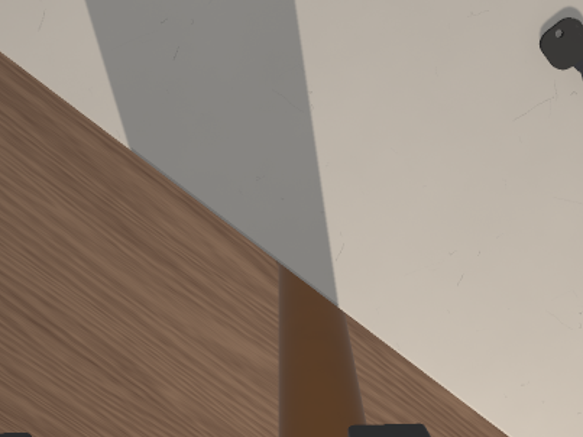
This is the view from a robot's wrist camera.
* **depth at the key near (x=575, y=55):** 35.6 cm
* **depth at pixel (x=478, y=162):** 37.5 cm
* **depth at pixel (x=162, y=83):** 36.0 cm
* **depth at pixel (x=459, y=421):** 129.3 cm
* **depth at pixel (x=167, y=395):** 126.9 cm
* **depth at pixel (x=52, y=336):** 123.1 cm
